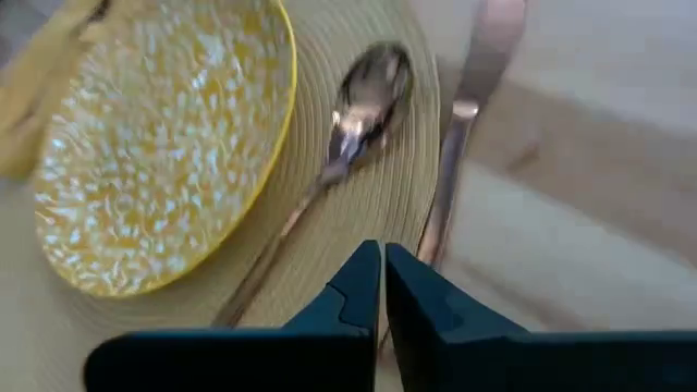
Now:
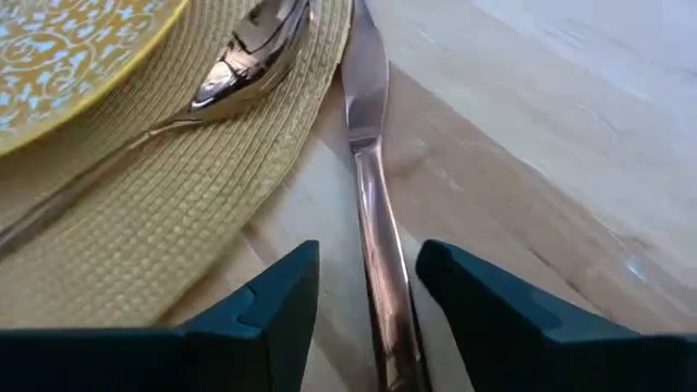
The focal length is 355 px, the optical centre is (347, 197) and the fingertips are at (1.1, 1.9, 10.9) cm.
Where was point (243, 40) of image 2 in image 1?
[358, 98]
